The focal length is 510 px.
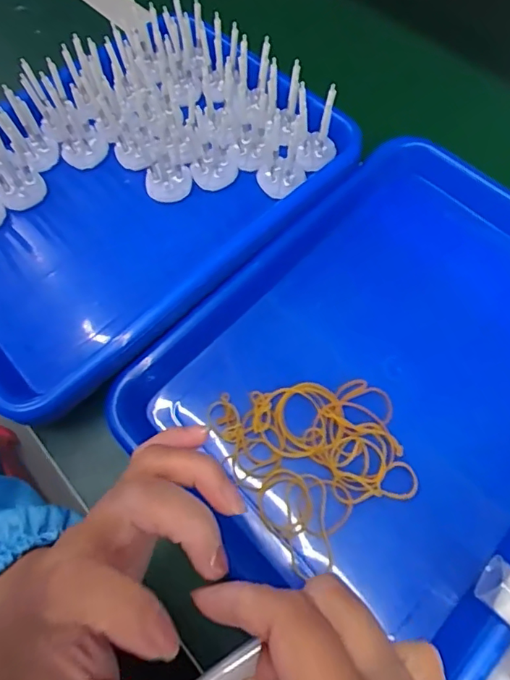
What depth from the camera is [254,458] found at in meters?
0.341

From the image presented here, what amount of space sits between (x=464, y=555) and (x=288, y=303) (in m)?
0.192

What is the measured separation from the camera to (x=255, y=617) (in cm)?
17.6

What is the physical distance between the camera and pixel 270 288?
0.379 metres

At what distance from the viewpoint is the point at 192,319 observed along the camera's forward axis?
35.1 cm

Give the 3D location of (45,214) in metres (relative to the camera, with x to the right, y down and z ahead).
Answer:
(-0.169, -0.103, 0.396)

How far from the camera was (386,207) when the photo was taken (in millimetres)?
402

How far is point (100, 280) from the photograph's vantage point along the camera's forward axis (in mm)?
377

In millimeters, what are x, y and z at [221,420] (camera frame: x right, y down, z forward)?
(-23, 50, 348)

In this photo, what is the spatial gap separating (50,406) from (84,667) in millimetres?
152

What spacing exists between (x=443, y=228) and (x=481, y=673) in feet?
0.924

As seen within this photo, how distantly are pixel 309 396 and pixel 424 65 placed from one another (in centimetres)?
121.8

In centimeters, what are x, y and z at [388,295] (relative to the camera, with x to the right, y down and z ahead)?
(10.5, -3.7, 39.9)

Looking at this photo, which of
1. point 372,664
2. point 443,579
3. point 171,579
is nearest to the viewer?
point 372,664

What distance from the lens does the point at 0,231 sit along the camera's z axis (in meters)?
0.384

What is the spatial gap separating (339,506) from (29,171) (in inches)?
12.88

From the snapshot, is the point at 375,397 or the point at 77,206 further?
the point at 77,206

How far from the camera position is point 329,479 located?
33.5 centimetres

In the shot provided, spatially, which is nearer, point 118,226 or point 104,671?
point 104,671

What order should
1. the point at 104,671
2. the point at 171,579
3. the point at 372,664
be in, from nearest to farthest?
the point at 372,664 → the point at 104,671 → the point at 171,579

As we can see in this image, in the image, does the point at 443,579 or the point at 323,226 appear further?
the point at 323,226

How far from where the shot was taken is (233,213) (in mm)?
384

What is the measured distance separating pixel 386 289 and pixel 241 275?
11.9 centimetres
